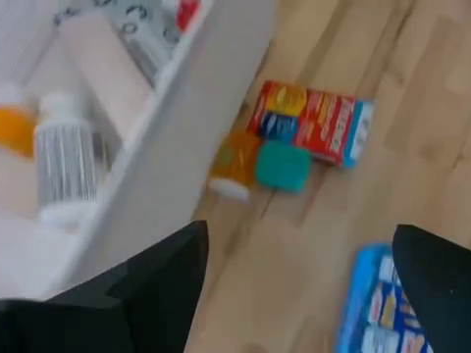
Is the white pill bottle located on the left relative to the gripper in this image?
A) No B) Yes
B
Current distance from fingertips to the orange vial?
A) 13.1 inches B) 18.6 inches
A
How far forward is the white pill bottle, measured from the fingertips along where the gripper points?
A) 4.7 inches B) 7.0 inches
B
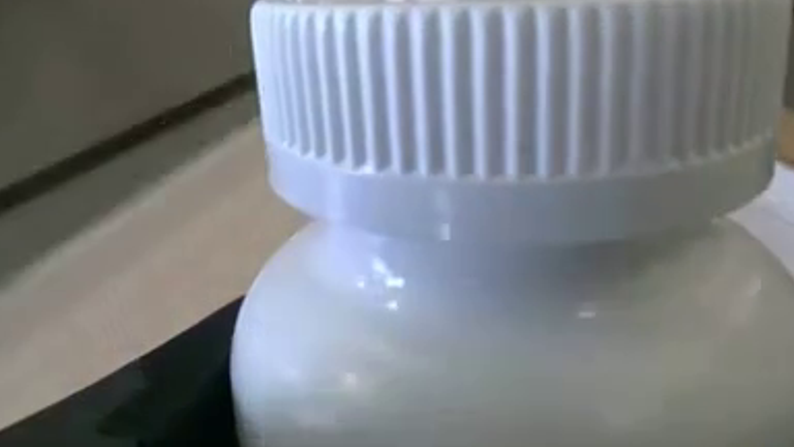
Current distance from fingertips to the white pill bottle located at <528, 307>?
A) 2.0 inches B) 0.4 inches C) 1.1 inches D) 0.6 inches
A
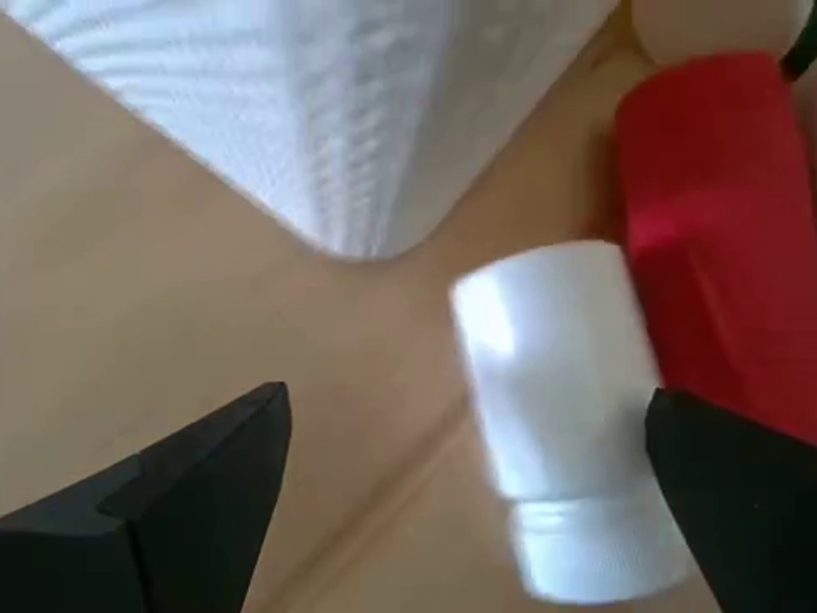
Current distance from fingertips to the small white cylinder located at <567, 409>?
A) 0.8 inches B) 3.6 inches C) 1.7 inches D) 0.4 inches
A
